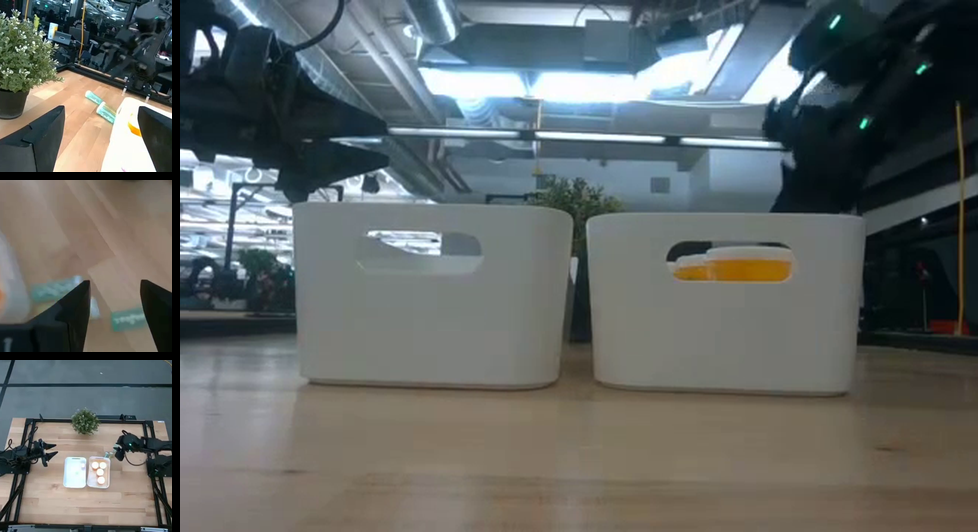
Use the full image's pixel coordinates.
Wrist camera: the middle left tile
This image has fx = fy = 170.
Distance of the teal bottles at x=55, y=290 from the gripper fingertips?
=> 12.1 centimetres
